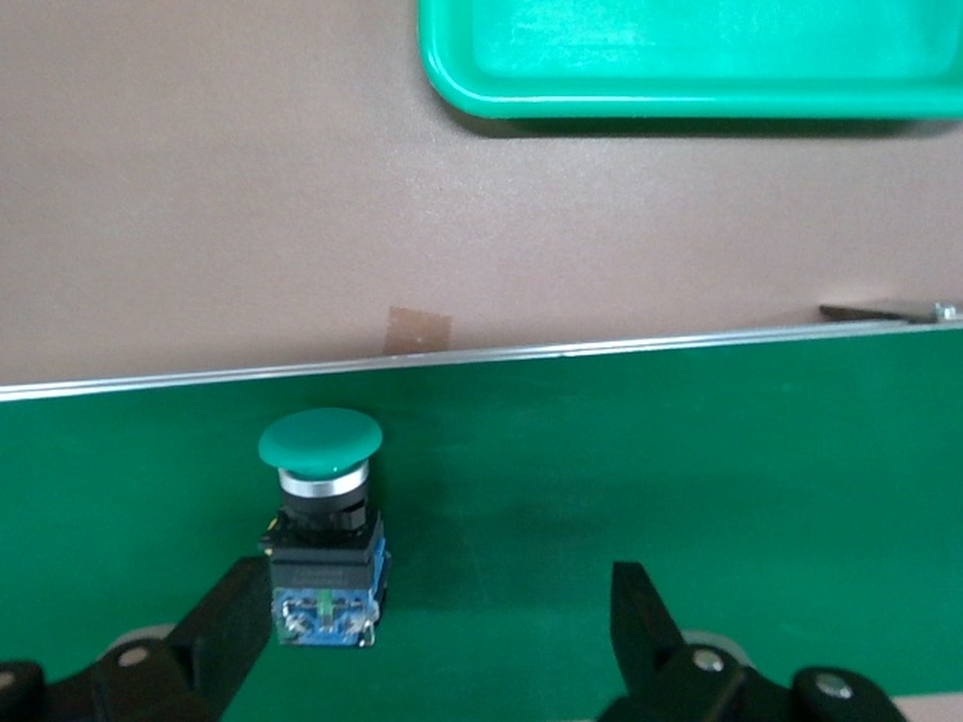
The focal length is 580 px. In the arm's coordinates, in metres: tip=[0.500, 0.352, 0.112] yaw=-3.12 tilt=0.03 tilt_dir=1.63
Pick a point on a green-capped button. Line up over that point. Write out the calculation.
Green-capped button: pixel (322, 527)
Going straight down, the gripper lands at: (454, 505)
Offset right in the image: about -0.040 m
Offset up in the image: about 0.005 m (measured parallel to the ground, though from here the point appears below the landing spot)
Image right, in the arm's axes = (cos(yaw), sin(yaw)) = (cos(-3.12), sin(-3.12)) = (-1.000, -0.022)
Image up, in the arm's axes = (-sin(yaw), cos(yaw)) = (0.022, -1.000)
Move = offset right * image right + offset up * image up = -0.040 * (-1.000, -0.022) + 0.005 * (0.022, -1.000) = (0.040, -0.004) m
Goal = tip + move = (0.500, 0.352) + (0.040, -0.004) = (0.540, 0.348) m
Length of the move = sqrt(0.040^2 + (-0.004)^2) = 0.040 m
Already lined up (within 0.02 m)? 0.040 >= 0.02, so no
